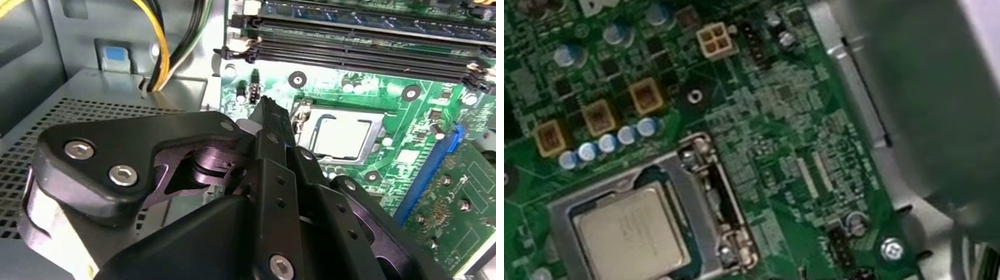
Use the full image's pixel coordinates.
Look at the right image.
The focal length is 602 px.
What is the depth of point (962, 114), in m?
0.097
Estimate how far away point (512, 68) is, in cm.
21.8
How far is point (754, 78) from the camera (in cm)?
21.7
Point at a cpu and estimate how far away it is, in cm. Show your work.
Pixel: (629, 238)
Edges: (587, 258), (675, 221)
Size in the image = √((675 − 587)² + (258 − 221)²) = 95 px
True size ≈ 3.3 cm
Depth = focal length × true size ÷ size in the image = 602 × 3.3 ÷ 95 = 20.9 cm
